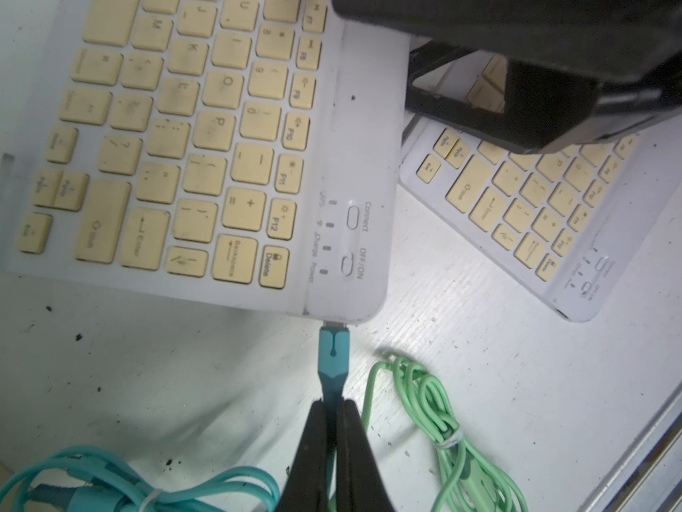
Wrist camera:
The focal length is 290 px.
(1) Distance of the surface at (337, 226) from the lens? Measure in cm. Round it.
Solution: Estimated at 10 cm.
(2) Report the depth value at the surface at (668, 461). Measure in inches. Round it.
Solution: It's 7 in away.
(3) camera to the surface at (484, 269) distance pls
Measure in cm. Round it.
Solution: Depth: 17 cm.
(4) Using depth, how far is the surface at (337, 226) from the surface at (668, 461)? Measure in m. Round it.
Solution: The distance is about 0.26 m.
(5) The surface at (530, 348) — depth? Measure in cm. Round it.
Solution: Depth: 17 cm.
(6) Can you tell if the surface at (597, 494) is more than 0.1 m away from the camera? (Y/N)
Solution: Y
